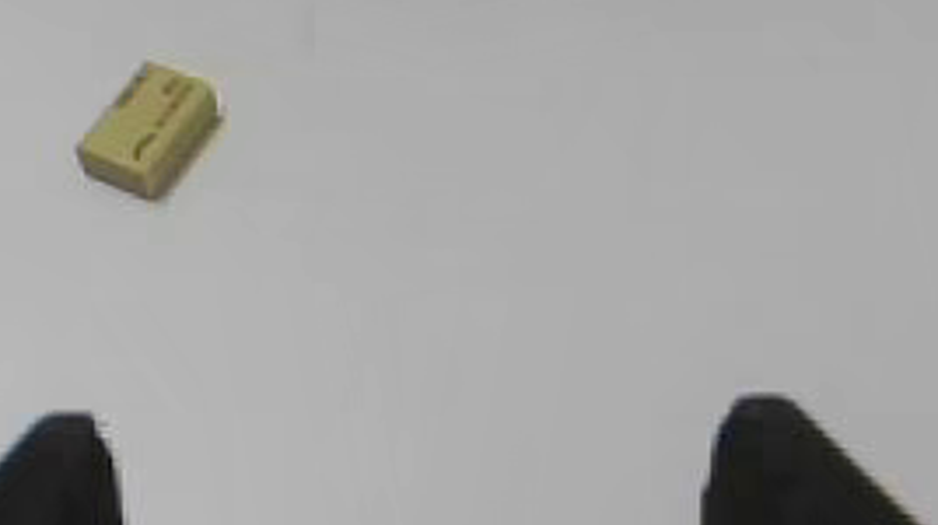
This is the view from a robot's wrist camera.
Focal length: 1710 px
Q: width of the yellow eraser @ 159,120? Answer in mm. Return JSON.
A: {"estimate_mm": 22}
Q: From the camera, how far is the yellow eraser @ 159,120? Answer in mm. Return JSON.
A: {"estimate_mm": 414}
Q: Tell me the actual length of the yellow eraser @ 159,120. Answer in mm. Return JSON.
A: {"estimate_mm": 33}
